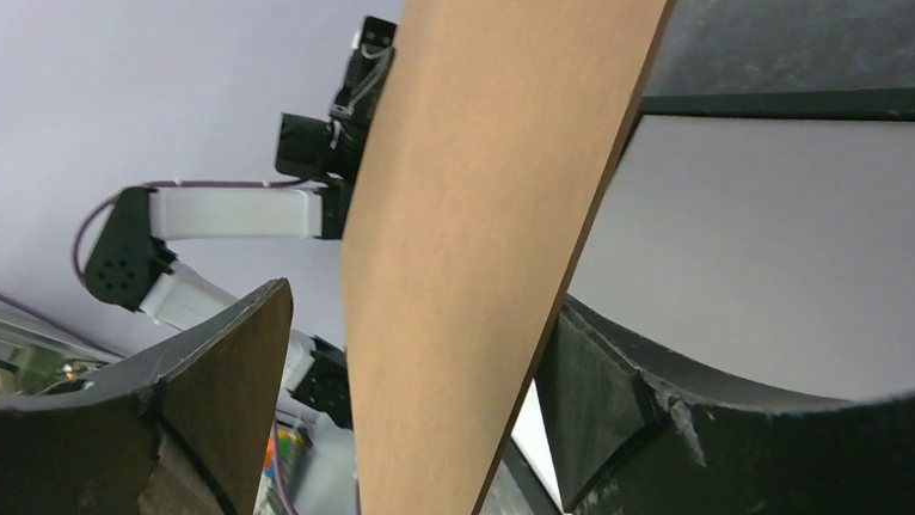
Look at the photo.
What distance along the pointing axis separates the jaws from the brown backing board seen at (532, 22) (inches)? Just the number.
2.2
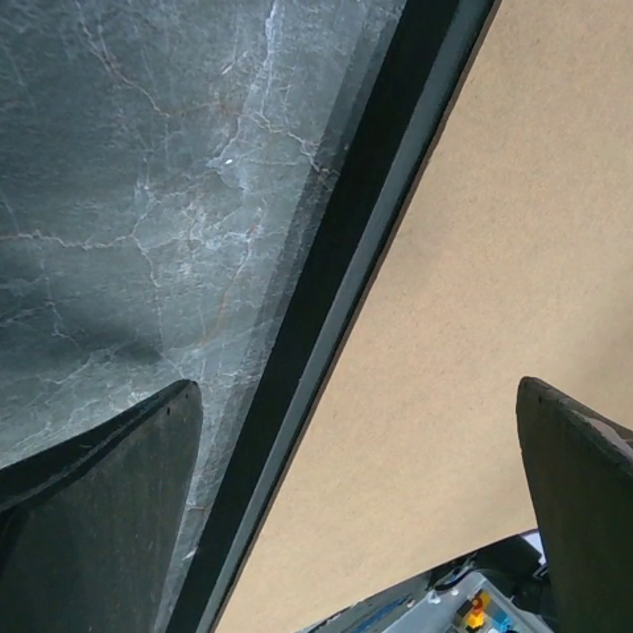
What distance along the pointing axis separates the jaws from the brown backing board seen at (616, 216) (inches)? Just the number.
4.5
